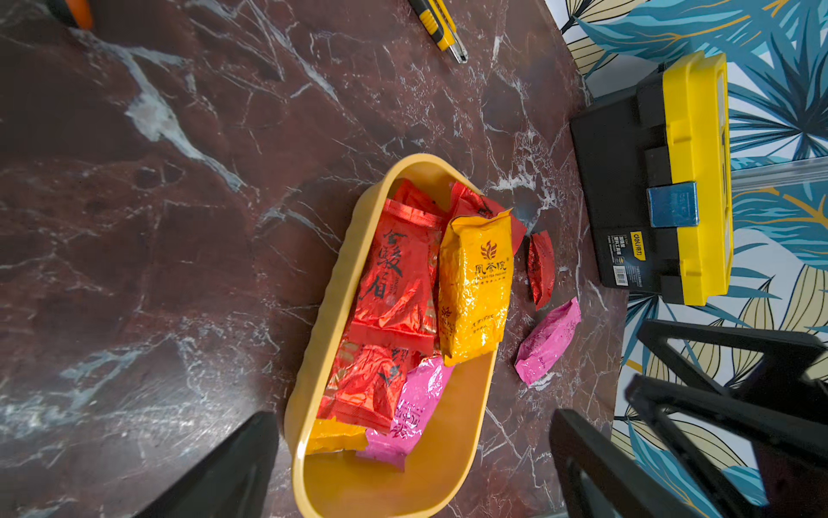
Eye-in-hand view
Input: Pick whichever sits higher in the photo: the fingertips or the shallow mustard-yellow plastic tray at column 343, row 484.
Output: The fingertips
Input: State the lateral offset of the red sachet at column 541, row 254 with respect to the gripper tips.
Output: Right 7.1 inches
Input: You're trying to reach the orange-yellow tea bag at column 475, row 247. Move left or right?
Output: Right
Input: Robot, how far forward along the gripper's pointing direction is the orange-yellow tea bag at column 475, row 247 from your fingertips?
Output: 4.8 inches
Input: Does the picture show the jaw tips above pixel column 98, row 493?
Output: Yes
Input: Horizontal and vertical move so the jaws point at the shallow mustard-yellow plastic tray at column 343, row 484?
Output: Left 1.9 inches; down 5.5 inches
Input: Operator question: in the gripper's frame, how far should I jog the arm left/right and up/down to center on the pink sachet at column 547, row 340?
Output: Right 7.5 inches; down 7.5 inches
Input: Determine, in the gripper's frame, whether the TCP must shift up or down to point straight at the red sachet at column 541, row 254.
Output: Down
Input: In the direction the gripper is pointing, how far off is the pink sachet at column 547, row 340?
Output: 9.8 inches
